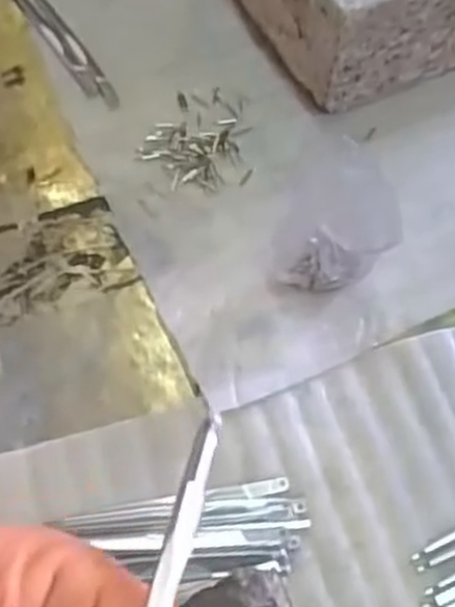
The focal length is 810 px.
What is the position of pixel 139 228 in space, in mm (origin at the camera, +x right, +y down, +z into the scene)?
(-45, -39, 423)

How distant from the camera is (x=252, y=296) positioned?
40.3 centimetres

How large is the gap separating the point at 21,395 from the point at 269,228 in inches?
5.72

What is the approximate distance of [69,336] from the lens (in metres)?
0.398

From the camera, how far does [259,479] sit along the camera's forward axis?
36.0 cm

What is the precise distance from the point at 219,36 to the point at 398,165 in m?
0.137

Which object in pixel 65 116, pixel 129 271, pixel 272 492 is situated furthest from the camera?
pixel 65 116

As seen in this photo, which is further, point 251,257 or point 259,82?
point 259,82

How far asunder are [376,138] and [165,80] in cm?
12.6

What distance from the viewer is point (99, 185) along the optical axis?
434mm

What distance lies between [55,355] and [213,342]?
0.075m

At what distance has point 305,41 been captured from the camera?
44.0 cm

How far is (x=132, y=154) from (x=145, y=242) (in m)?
0.054

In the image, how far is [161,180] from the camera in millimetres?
434

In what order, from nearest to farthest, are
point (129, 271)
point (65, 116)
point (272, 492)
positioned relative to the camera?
point (272, 492) < point (129, 271) < point (65, 116)

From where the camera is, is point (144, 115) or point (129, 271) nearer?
point (129, 271)

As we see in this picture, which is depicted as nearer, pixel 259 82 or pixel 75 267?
pixel 75 267

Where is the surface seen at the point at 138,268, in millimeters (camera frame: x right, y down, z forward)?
(-44, -18, 413)

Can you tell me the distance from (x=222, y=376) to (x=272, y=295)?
4.9 cm

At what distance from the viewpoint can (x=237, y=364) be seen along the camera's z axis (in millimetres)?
389

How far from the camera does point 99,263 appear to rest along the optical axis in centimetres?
41.4

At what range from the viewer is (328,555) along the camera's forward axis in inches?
13.69

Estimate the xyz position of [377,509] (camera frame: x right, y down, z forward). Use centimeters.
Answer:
(6.6, 9.0, 35.6)
